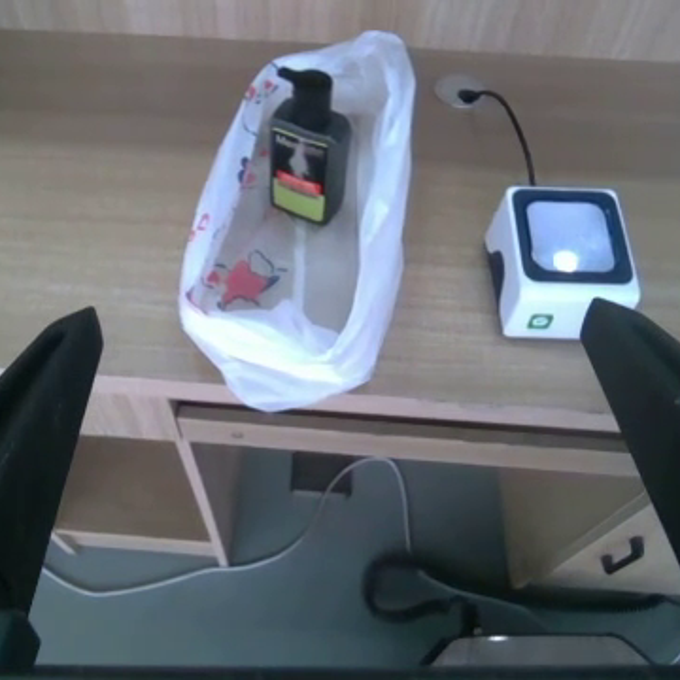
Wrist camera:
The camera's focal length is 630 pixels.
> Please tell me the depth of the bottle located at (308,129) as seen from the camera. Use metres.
~0.498 m.
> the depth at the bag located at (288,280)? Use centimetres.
~53.5 cm.
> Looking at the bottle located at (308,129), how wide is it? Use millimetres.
~64 mm.
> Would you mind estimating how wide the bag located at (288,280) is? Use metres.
~0.151 m.
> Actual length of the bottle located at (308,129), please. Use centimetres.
~13.0 cm.
